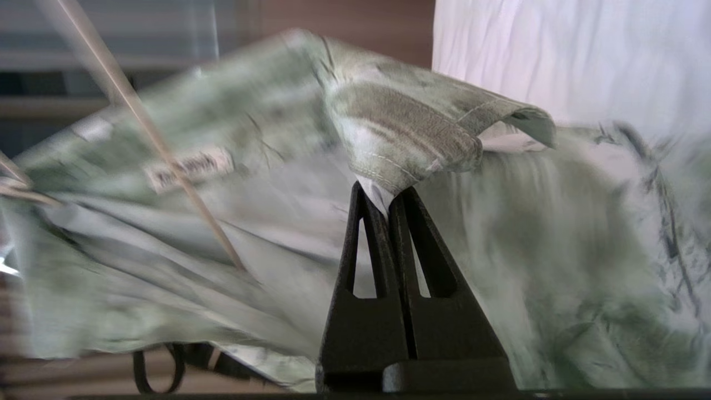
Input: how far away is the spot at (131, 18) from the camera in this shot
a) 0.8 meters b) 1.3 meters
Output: b) 1.3 meters
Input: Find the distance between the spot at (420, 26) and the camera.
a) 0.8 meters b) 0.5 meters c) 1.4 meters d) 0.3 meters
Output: c) 1.4 meters
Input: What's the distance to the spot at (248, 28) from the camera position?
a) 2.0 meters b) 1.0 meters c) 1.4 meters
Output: c) 1.4 meters
